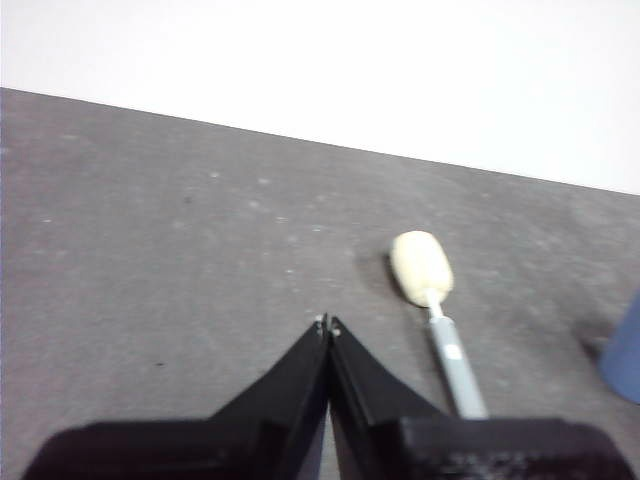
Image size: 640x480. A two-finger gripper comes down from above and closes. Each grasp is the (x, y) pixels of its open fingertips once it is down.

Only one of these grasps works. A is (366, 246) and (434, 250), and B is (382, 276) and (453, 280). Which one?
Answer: B

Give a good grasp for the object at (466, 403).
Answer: [[383, 287], [460, 293]]

